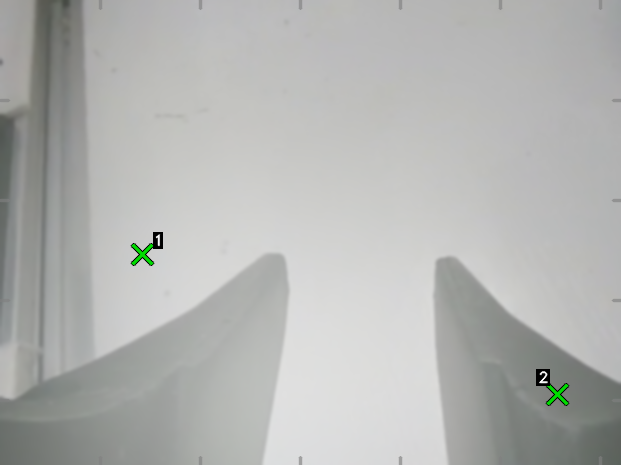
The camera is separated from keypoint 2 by seven centimetres.
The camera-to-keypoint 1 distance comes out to forty-one centimetres.
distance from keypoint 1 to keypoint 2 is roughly thirty-six centimetres
